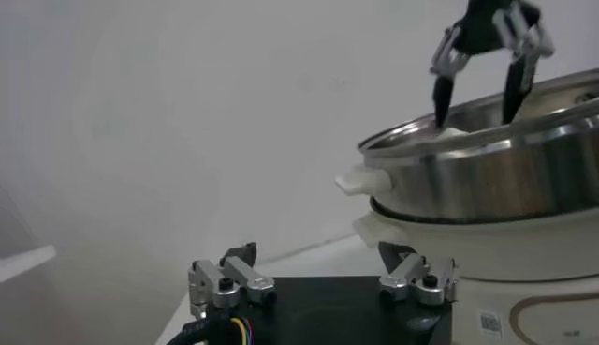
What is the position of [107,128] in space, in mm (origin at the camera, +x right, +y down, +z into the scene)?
(-408, -97, 638)

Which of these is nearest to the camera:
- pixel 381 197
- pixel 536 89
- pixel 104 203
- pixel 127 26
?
pixel 381 197

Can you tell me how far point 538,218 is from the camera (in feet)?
0.737

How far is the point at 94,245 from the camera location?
2.225 feet

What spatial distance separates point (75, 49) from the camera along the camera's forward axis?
0.608 metres

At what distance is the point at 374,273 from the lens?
0.509 m

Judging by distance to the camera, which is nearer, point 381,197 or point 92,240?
point 381,197

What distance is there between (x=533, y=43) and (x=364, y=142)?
0.663ft

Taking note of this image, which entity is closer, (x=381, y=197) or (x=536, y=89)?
(x=381, y=197)

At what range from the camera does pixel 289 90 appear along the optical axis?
645 millimetres

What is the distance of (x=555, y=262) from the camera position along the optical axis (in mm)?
236

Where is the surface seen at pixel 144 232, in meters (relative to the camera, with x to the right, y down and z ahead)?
(-0.351, 0.125, 0.680)

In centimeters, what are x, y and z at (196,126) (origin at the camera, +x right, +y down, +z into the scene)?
(-22.4, -10.4, 64.7)

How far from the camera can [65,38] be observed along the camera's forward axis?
0.604m

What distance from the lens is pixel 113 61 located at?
0.616 meters

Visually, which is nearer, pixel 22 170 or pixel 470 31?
pixel 470 31

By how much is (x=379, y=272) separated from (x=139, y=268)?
1.746ft

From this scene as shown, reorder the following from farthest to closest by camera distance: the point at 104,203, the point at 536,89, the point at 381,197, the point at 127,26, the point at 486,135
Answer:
the point at 104,203
the point at 127,26
the point at 536,89
the point at 381,197
the point at 486,135

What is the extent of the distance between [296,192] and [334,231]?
0.125m

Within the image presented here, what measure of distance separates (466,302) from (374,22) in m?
0.556

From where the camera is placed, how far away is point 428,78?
0.655 m

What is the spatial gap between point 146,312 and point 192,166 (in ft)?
1.198

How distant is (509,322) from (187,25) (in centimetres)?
68.5
